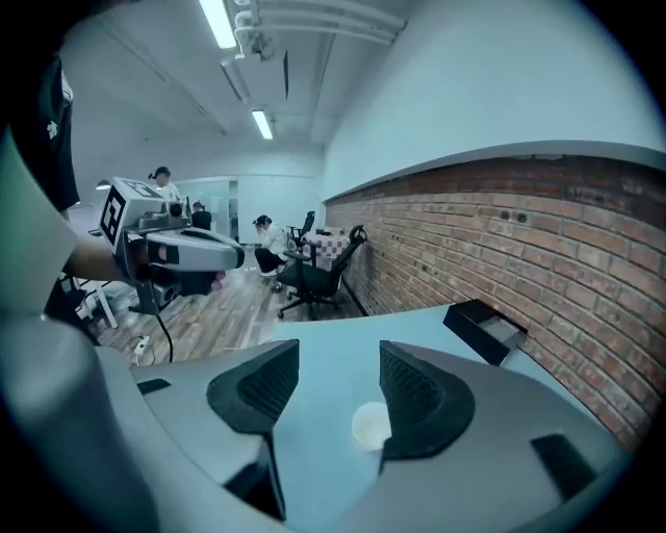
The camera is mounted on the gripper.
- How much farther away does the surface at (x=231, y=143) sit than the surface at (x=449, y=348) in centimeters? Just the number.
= 283
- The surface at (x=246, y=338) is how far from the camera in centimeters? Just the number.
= 125
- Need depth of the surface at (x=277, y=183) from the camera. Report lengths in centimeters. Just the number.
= 402
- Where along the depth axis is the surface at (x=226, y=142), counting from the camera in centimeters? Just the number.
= 317
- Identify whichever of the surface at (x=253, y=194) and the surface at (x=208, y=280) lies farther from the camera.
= surface at (x=253, y=194)
